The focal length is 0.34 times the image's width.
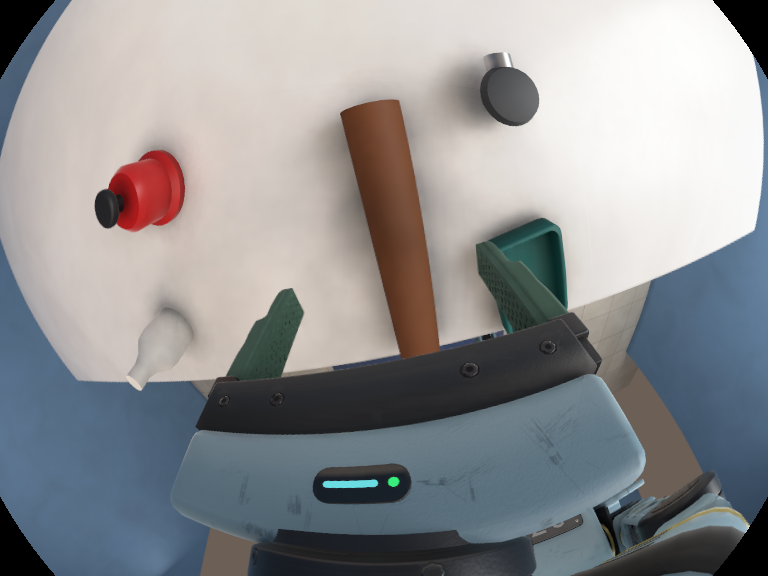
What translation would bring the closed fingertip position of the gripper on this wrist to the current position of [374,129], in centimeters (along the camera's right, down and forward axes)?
(-0.6, -9.9, -0.2)

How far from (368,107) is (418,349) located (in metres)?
0.210

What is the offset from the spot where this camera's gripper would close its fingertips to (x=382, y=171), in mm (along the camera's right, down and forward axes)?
(-1, -74, 13)

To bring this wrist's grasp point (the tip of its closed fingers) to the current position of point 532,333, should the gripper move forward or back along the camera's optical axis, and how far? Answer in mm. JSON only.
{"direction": "back", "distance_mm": 93}

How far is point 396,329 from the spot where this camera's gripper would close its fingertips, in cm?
10.6

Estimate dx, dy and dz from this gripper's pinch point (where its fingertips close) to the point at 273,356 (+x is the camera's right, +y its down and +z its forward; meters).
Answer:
(-0.053, 0.037, -0.038)

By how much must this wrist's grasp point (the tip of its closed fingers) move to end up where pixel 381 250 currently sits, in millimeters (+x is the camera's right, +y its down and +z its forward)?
(-2, -24, 49)

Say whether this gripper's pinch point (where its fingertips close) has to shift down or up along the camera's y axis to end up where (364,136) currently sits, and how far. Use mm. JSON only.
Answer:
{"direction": "up", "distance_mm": 96}

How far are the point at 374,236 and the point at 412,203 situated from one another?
3.9 centimetres

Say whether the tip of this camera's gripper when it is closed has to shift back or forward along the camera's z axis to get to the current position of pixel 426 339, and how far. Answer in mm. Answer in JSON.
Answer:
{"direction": "forward", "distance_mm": 91}

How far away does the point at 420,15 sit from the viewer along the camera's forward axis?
13.1 centimetres

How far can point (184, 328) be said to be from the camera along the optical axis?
277 millimetres

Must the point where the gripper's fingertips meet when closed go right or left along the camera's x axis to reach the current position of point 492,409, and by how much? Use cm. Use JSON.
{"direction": "right", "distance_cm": 2.2}

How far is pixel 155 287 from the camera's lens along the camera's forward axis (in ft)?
0.849

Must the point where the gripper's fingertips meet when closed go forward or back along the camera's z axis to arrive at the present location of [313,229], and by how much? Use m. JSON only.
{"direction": "forward", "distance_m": 0.078}

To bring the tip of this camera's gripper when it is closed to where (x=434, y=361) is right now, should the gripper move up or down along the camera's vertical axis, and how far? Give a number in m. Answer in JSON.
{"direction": "down", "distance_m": 0.023}

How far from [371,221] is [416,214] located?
3.4cm

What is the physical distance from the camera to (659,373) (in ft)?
4.083

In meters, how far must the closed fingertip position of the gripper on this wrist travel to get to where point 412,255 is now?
0.056

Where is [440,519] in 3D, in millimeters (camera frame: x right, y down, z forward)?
(9, 37, 30)
